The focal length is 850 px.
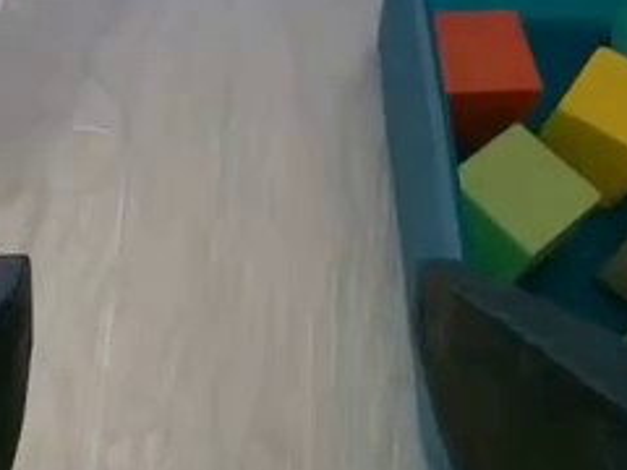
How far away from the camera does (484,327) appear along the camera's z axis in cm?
9.3

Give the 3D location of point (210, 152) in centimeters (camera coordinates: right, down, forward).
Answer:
(-3.4, -2.7, 27.6)

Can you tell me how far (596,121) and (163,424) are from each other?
0.148 metres

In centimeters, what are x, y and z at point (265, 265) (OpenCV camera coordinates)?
(-1.5, 0.9, 26.1)

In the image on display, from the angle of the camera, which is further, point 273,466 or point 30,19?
point 30,19

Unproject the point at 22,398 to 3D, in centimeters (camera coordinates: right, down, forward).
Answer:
(-3.4, 1.9, 9.6)

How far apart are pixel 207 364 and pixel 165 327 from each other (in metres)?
0.016

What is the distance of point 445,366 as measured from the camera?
0.333 ft

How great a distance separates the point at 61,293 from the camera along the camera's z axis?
0.245m

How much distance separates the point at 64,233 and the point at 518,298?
0.185 m

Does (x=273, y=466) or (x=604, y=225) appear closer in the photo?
(x=273, y=466)

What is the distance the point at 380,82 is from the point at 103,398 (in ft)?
0.471

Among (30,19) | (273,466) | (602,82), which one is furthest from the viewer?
(30,19)

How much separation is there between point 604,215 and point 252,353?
0.119 m

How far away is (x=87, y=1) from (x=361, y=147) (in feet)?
0.370

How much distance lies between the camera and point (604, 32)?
1.045ft

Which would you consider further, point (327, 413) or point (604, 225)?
point (604, 225)

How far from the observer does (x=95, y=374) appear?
9.30 inches

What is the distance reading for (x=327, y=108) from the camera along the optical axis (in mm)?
291

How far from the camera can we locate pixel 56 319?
241 millimetres

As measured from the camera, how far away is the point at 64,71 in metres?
0.281

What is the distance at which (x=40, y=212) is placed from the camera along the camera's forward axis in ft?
0.839

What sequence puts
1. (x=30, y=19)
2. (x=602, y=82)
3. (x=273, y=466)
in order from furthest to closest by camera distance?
(x=30, y=19)
(x=602, y=82)
(x=273, y=466)
